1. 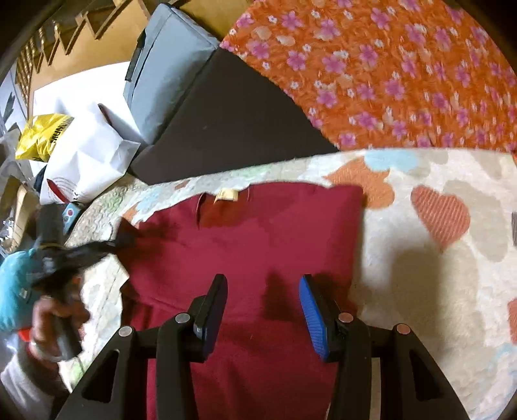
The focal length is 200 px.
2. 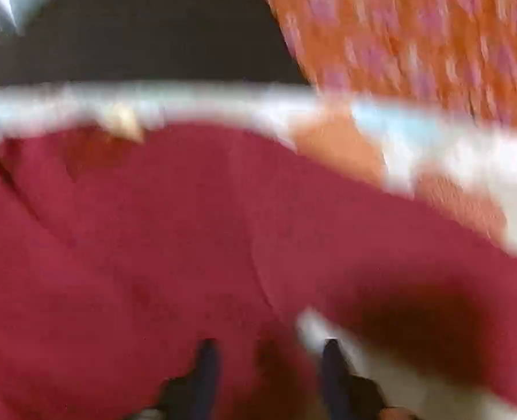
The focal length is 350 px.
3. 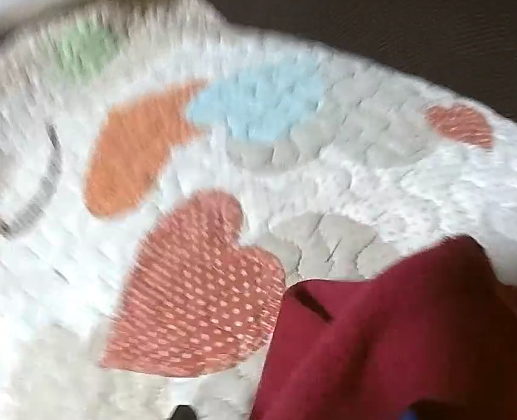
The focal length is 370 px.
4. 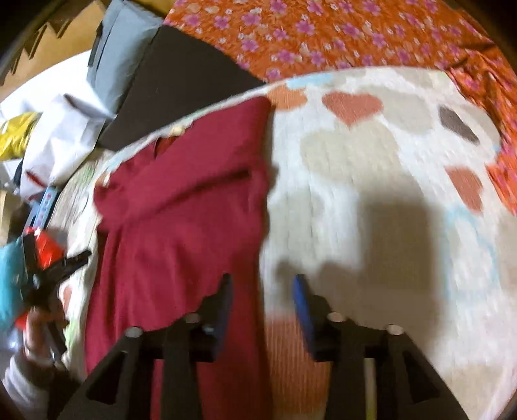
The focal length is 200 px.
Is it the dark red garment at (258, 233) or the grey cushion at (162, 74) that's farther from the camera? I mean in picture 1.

the grey cushion

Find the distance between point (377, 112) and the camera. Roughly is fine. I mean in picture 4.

206 mm

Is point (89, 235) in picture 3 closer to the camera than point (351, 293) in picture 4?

no

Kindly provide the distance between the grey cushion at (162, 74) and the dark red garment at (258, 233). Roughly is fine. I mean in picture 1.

400 mm

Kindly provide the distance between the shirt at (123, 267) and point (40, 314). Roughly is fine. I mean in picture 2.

74 mm

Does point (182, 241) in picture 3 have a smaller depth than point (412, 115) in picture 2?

yes

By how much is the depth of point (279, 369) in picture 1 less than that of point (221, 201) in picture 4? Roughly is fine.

78 mm

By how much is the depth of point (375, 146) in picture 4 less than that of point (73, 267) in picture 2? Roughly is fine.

52 mm

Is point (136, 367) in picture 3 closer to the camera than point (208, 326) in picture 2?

yes

